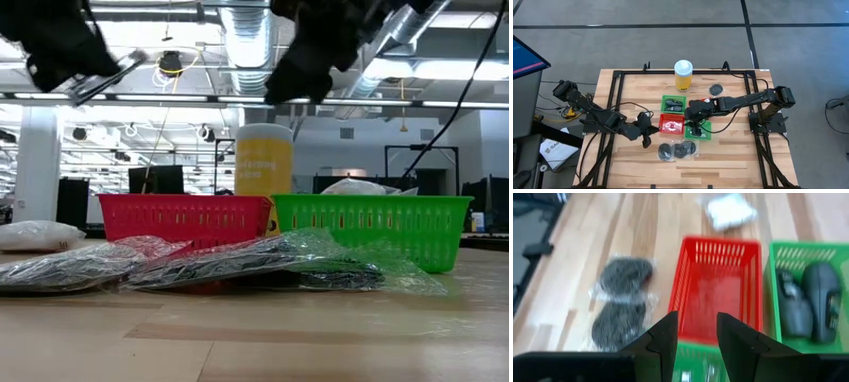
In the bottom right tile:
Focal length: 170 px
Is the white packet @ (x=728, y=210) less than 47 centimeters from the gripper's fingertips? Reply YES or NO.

YES

